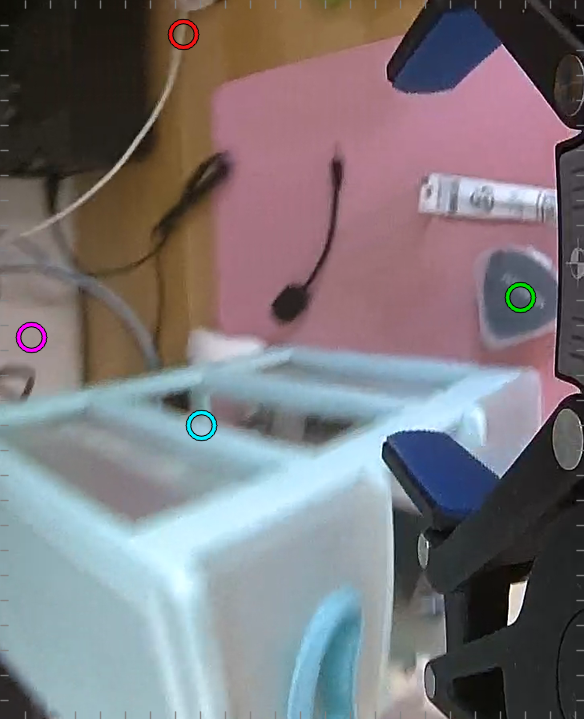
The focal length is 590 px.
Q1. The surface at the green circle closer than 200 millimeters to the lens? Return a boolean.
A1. False

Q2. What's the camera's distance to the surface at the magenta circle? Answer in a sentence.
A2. The camera is separated from the surface at the magenta circle by 670 millimeters.

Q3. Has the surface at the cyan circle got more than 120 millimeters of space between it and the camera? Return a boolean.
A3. True

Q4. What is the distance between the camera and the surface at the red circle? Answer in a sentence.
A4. In this image, the depth of the surface at the red circle is roughly 503 millimeters.

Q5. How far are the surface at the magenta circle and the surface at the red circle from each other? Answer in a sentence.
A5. The surface at the red circle lies at a distance from the surface at the magenta circle of about 390 millimeters.

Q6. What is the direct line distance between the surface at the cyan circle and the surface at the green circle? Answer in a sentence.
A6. From the surface at the cyan circle to the surface at the green circle it is 198 millimeters.

